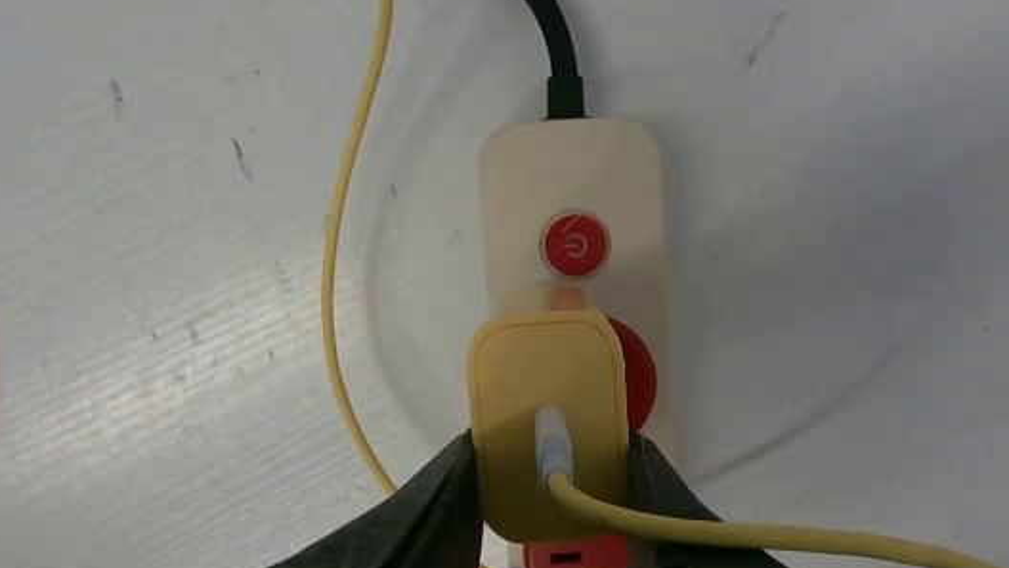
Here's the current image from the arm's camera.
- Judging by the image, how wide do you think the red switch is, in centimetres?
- 1.7 centimetres or so.
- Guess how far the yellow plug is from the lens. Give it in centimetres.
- 13.2 centimetres, roughly.
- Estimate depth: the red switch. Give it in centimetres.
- It's about 18.7 centimetres away.
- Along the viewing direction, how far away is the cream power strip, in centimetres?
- Depth: 18.5 centimetres.
